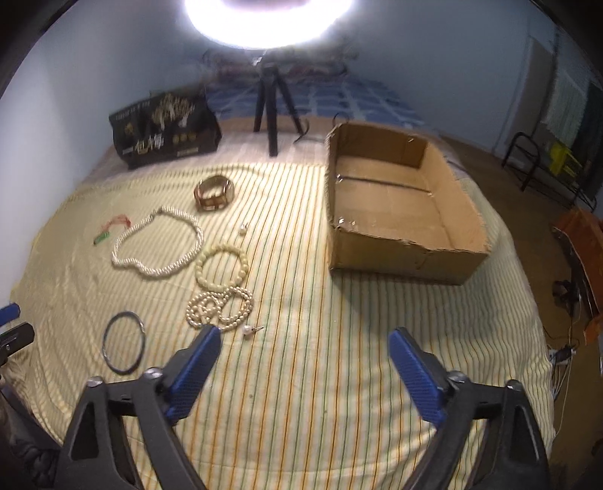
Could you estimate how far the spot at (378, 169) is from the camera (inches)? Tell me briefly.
Along the camera's viewing axis, the spot at (378, 169) is 13.5 in out.
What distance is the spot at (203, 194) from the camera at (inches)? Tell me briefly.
The spot at (203, 194) appears at a camera distance of 12.3 in.
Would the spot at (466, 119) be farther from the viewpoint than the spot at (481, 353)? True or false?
True.
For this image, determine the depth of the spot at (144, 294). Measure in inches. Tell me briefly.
Measured from the camera, the spot at (144, 294) is 8.4 in away.
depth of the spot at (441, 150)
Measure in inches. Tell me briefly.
The range from the camera to the spot at (441, 150) is 17.8 in.
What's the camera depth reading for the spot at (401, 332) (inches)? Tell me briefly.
The camera is separated from the spot at (401, 332) by 3.7 in.
